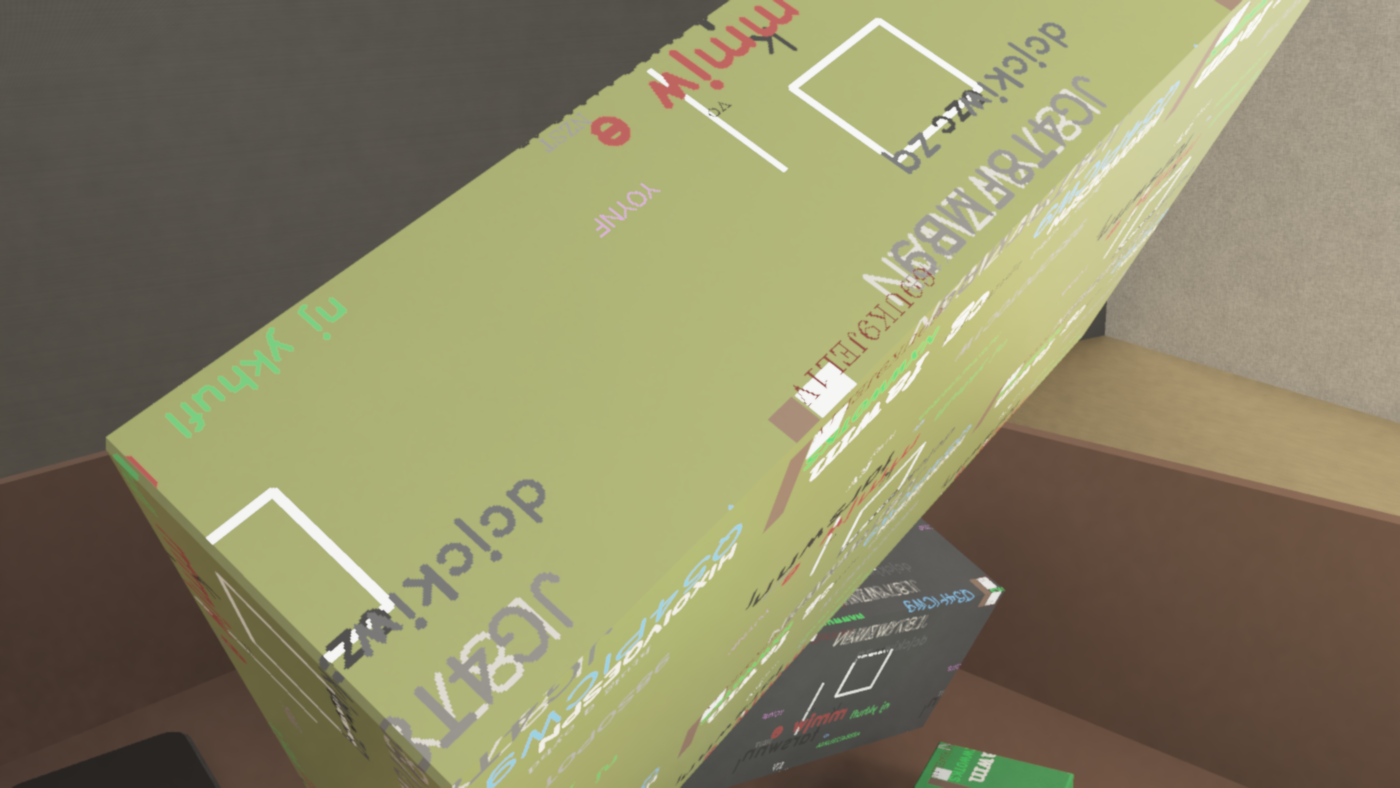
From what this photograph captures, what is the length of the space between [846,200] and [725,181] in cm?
1.6

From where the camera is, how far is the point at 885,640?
415 millimetres

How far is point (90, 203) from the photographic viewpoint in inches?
92.75

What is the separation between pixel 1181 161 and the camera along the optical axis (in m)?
0.29

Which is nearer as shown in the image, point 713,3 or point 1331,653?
point 1331,653

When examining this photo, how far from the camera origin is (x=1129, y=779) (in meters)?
0.47

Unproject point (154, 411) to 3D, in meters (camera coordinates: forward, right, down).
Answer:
(0.138, -0.061, 0.002)

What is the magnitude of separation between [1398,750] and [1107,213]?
28.0cm

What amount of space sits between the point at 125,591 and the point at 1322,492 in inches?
98.16

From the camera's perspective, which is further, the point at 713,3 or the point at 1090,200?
the point at 713,3

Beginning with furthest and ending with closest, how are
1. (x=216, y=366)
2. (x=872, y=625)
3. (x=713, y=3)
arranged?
1. (x=713, y=3)
2. (x=872, y=625)
3. (x=216, y=366)

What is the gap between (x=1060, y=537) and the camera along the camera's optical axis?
19.29 inches

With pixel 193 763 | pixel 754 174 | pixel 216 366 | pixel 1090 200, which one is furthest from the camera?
pixel 193 763

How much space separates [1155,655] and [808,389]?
37.4 centimetres

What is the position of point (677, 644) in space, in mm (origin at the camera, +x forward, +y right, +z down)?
(170, -3, 34)

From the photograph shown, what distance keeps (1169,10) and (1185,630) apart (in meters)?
0.32

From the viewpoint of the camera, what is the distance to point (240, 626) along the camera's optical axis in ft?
0.51

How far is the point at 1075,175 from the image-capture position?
180mm

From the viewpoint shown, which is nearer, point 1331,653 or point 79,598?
point 1331,653

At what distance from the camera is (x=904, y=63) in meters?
0.18

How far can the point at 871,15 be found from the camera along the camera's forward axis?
18.6cm

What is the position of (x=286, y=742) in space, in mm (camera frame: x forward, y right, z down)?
(220, -74, 62)

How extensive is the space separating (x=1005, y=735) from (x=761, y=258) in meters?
0.39
